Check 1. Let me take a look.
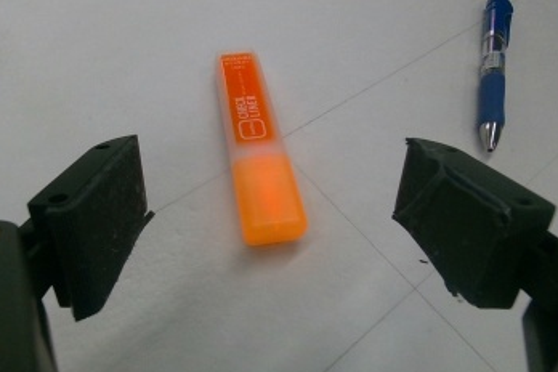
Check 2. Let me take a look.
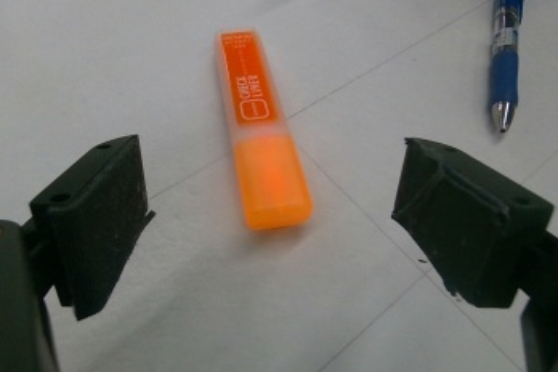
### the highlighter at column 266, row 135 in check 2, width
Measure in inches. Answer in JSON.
{"answer_in": 0.9}

